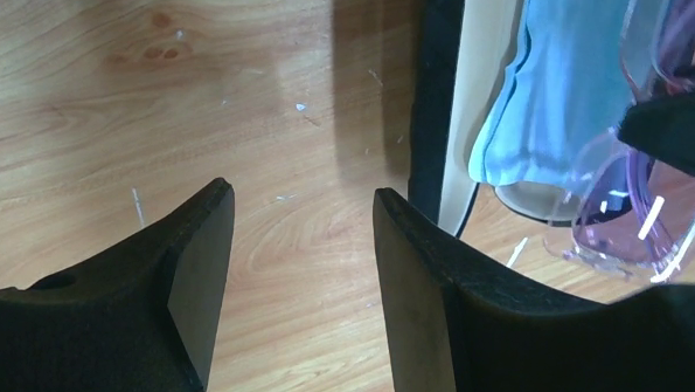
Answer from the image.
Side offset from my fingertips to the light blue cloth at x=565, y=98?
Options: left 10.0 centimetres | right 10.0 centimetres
right 10.0 centimetres
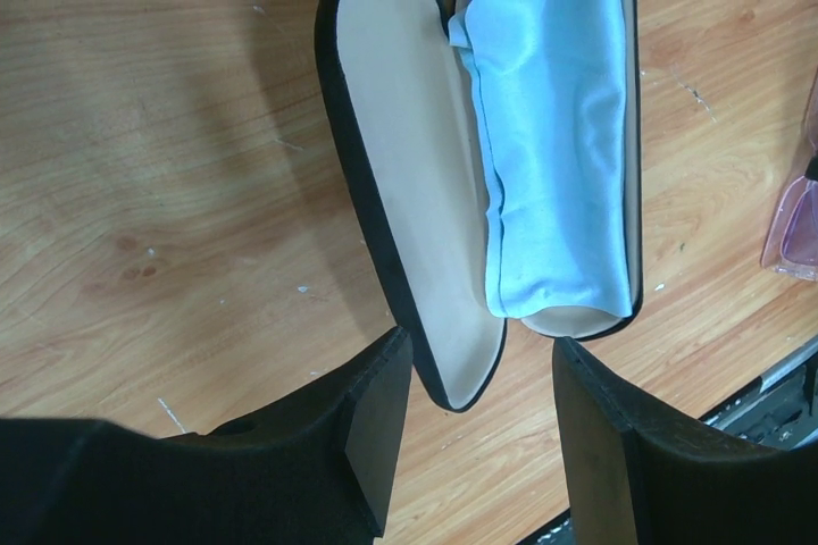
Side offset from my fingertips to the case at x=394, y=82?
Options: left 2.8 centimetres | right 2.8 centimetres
left 2.8 centimetres
